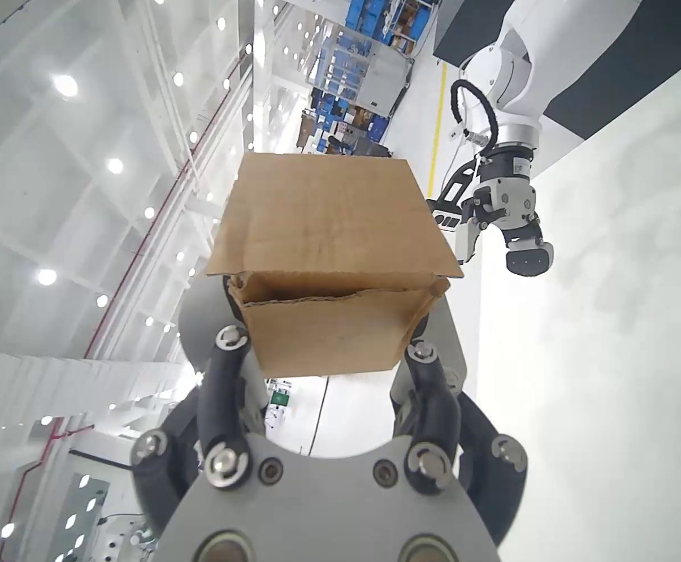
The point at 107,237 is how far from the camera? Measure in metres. About 4.328 metres from the camera.
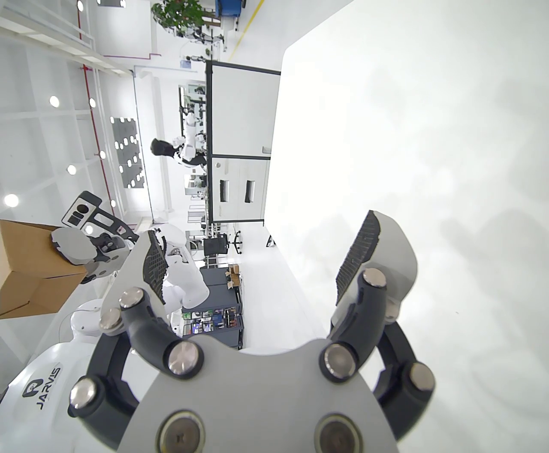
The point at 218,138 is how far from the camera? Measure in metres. About 0.886 metres from the camera.
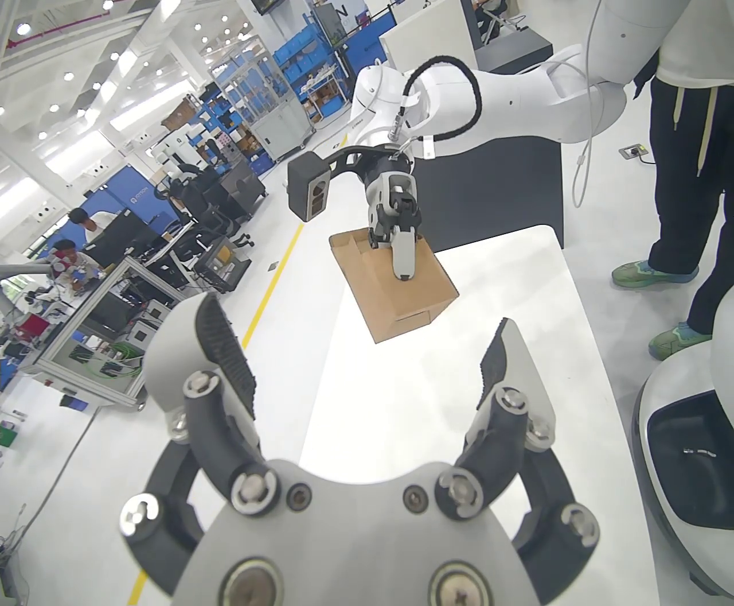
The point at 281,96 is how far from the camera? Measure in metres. About 5.572 metres from the camera.
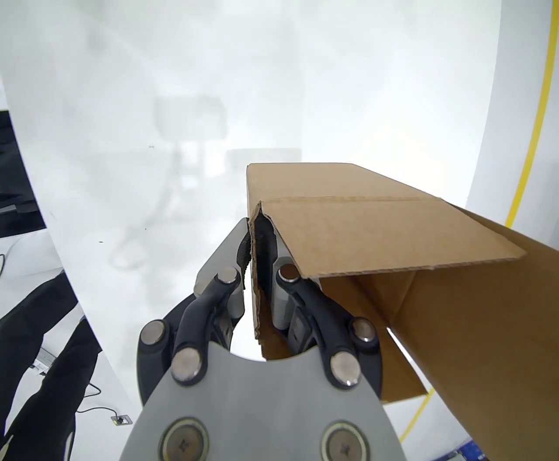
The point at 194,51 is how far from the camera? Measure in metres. About 0.203 metres from the camera.
